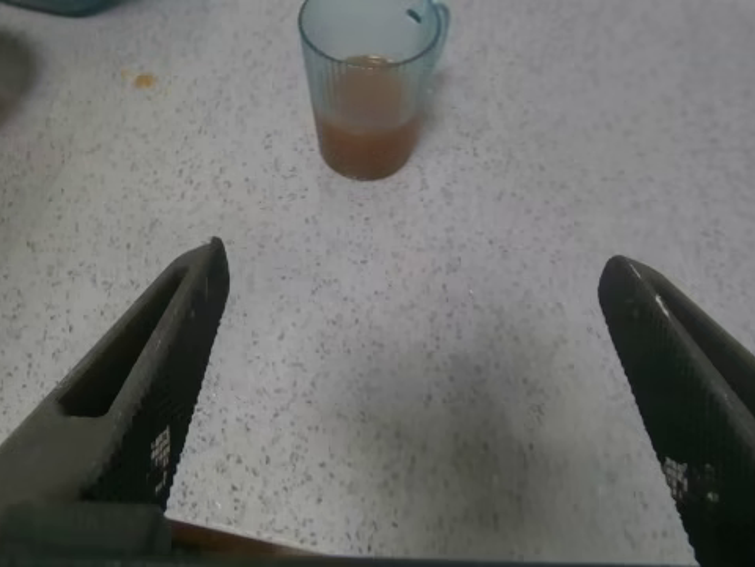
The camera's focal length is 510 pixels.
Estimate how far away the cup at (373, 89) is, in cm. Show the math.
Physical size: about 7.5 cm
Opposite edges: (309, 89), (428, 89)
Size in the image = 428 - 309 = 119 px
Distance = focal length * physical size / size in the image = 510 * 7.5 / 119 = 32.1 cm
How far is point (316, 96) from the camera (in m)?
0.32
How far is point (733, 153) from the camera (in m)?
0.41
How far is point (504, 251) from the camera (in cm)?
35.6
